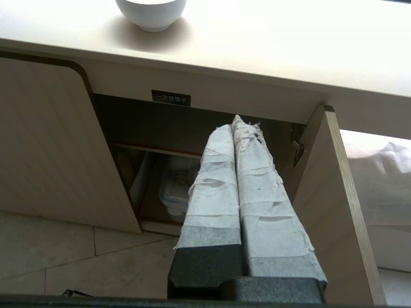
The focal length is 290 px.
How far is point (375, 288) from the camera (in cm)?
29.9
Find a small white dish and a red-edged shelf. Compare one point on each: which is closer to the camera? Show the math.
Small white dish: at (150, 6), depth: about 38.7 cm
Red-edged shelf: at (154, 150), depth: about 84.2 cm
Comparison: 38.7 < 84.2
Answer: small white dish
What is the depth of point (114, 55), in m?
0.413
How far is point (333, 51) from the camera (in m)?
0.455
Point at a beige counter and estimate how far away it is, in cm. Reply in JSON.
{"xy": [262, 39], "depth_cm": 45.5}
